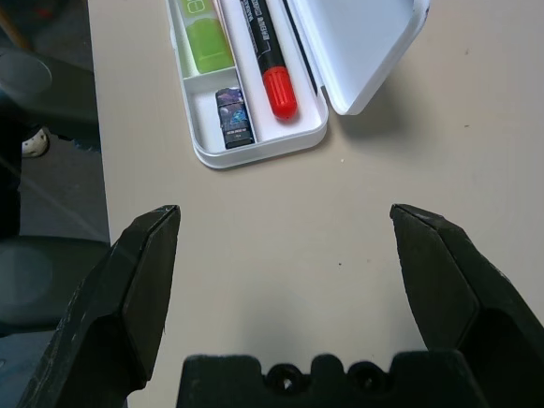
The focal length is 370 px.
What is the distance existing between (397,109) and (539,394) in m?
0.198

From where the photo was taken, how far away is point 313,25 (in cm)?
24.4

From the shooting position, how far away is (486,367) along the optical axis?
0.269ft

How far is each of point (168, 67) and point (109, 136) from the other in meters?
0.064

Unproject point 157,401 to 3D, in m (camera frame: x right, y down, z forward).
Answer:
(-0.057, 0.099, 0.183)

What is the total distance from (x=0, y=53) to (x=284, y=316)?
431 millimetres

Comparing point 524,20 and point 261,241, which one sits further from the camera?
point 524,20

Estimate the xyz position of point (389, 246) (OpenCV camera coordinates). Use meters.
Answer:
(0.065, 0.024, 0.207)

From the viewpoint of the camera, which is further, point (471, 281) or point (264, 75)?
point (264, 75)

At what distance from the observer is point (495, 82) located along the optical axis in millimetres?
243

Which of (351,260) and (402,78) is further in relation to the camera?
(402,78)

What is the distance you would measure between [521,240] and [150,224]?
201mm

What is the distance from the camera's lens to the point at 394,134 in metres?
0.233

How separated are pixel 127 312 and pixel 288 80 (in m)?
0.191

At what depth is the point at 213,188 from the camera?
0.222m

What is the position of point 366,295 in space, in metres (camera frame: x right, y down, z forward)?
(0.050, 0.048, 0.198)

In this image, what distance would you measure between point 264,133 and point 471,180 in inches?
4.95

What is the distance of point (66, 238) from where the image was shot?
14.97 inches

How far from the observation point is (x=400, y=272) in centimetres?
20.2

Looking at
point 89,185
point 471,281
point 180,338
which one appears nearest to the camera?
point 471,281

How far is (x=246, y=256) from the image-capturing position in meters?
0.207

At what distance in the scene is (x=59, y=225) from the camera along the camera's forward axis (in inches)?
39.32

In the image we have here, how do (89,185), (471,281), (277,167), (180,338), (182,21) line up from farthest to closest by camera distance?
(89,185)
(182,21)
(277,167)
(180,338)
(471,281)
